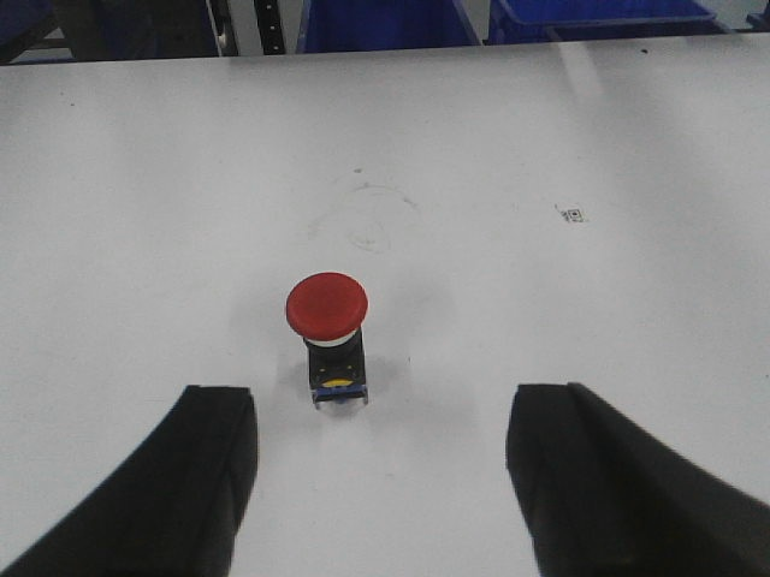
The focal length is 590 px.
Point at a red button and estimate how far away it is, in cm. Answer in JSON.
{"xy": [327, 305], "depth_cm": 27.4}
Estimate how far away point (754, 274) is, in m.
0.37
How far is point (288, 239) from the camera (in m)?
0.40
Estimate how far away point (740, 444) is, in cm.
30.0
